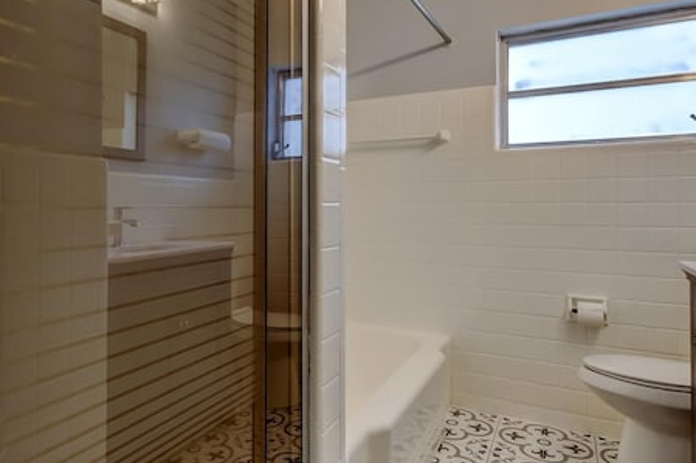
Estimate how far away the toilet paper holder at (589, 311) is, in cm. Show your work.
Edge pixels: (566, 310), (608, 310)
Real size ≈ 18.9 cm
Size in pixels = 608 - 566 = 42 px
Focal length ≈ 480 px
Depth = focal length × real size / size in pixels = 480 × 18.9 / 42 = 216.0 cm
